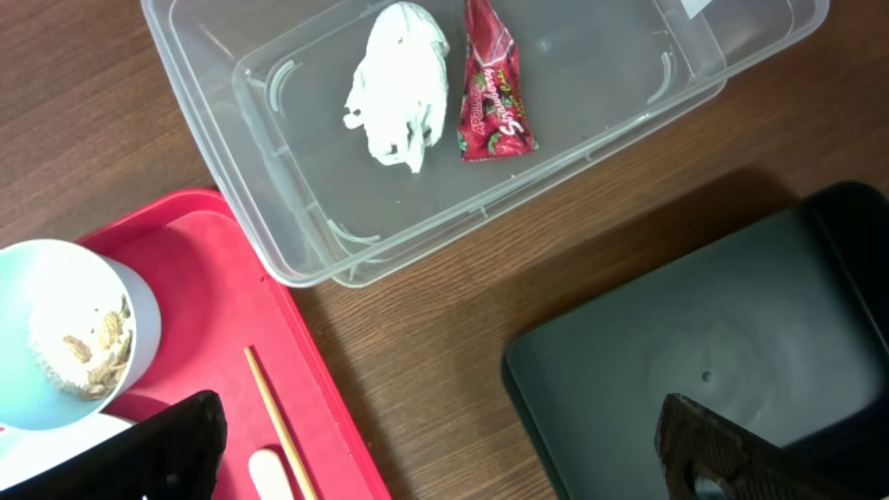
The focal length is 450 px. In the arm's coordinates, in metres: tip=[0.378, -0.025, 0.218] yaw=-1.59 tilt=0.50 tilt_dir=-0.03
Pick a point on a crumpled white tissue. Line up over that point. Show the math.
Crumpled white tissue: at (396, 85)
Where the gripper would land: (439, 321)
Gap right in the image ≈ -0.029 m
Gap up in the image ≈ 0.157 m
Image right, in the arm's axes = (cos(yaw), sin(yaw)) = (cos(-1.59), sin(-1.59)) = (-0.019, -1.000)
Image up, in the arm's axes = (-sin(yaw), cos(yaw)) = (1.000, -0.019)
Move = gap right · image right + gap up · image up = -0.029 · (-0.019, -1.000) + 0.157 · (1.000, -0.019) = (0.158, 0.026) m
New position = tip + move = (0.378, -0.025) + (0.158, 0.026) = (0.536, 0.001) m
Distance to move = √(0.158² + 0.026²) = 0.160 m
Lined up before the move (within 0.02 m)? 0.160 ≥ 0.02, so no
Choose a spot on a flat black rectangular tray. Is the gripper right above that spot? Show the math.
Flat black rectangular tray: at (723, 346)
Where the gripper would land: (439, 321)
Gap right in the image ≈ 0.201 m
Gap up in the image ≈ -0.016 m
Image right, in the arm's axes = (cos(yaw), sin(yaw)) = (cos(-1.59), sin(-1.59)) = (-0.019, -1.000)
Image up, in the arm's axes = (-sin(yaw), cos(yaw)) = (1.000, -0.019)
Move = gap right · image right + gap up · image up = 0.201 · (-0.019, -1.000) + (-0.016) · (1.000, -0.019) = (-0.020, -0.201) m
New position = tip + move = (0.378, -0.025) + (-0.020, -0.201) = (0.358, -0.226) m
Distance to move = √((-0.020)² + (-0.201)²) = 0.202 m
Lined up (within 0.02 m)? 0.202 ≥ 0.02, so no
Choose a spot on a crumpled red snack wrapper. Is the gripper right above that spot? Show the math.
Crumpled red snack wrapper: at (489, 85)
Where the gripper would land: (439, 321)
Gap right in the image ≈ 0.034 m
Gap up in the image ≈ 0.164 m
Image right, in the arm's axes = (cos(yaw), sin(yaw)) = (cos(-1.59), sin(-1.59)) = (-0.019, -1.000)
Image up, in the arm's axes = (-sin(yaw), cos(yaw)) = (1.000, -0.019)
Move = gap right · image right + gap up · image up = 0.034 · (-0.019, -1.000) + 0.164 · (1.000, -0.019) = (0.163, -0.037) m
New position = tip + move = (0.378, -0.025) + (0.163, -0.037) = (0.541, -0.062) m
Distance to move = √(0.163² + (-0.037)²) = 0.167 m
Lined up (within 0.02 m)? 0.167 ≥ 0.02, so no
